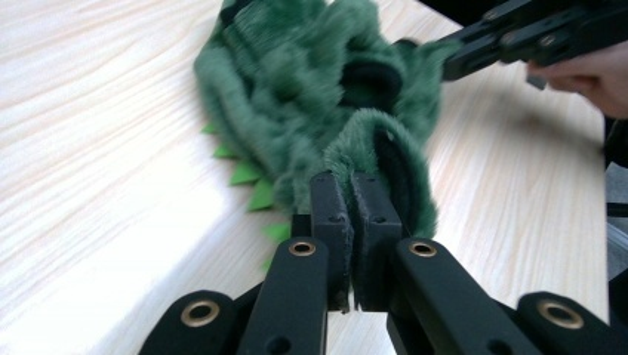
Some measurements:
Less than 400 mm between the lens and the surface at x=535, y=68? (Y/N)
Y
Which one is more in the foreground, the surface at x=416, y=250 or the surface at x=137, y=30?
surface at x=416, y=250
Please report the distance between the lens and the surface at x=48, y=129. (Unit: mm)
178
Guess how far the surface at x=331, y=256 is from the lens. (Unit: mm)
81
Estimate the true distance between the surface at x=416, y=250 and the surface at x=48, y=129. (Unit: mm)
206
